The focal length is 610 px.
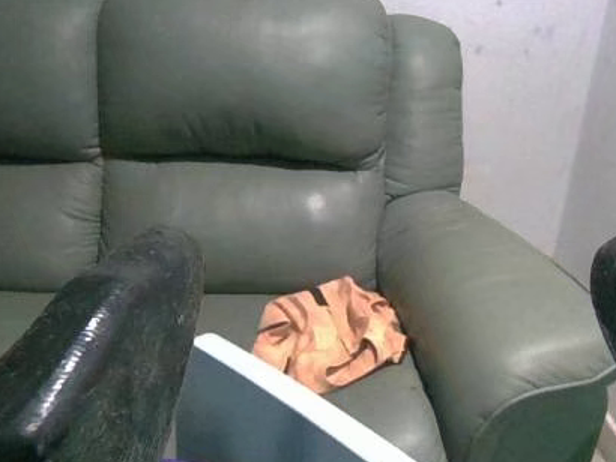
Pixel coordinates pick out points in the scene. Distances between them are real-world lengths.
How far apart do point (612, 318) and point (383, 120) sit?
1.09 metres

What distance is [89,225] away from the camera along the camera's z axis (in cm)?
113.7

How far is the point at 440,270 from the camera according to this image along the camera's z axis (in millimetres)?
927

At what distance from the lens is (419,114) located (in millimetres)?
1171

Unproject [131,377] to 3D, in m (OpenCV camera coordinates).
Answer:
(-0.020, 0.017, 0.072)

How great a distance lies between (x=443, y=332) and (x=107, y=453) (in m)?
0.81

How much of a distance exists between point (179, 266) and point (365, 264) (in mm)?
1051

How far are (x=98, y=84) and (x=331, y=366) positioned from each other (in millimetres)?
662

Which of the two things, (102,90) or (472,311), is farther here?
(102,90)

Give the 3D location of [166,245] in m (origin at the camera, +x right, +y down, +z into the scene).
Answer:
(-0.021, 0.002, 0.091)

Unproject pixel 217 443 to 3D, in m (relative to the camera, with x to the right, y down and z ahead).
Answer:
(-0.086, 0.200, 0.588)

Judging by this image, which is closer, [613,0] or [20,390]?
[20,390]

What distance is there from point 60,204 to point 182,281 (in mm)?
1126

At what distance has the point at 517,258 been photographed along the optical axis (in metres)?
0.90

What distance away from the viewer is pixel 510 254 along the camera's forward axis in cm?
91.5

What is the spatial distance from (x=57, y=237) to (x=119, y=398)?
112.8 centimetres

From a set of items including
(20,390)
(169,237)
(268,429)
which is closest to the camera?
(20,390)

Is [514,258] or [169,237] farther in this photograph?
[514,258]

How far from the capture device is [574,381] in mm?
713

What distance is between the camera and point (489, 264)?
35.18 inches

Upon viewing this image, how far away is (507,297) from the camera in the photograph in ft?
2.71

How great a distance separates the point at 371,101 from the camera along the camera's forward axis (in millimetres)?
1133

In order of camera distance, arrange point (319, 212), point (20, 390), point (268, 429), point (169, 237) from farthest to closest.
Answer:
point (319, 212), point (268, 429), point (169, 237), point (20, 390)
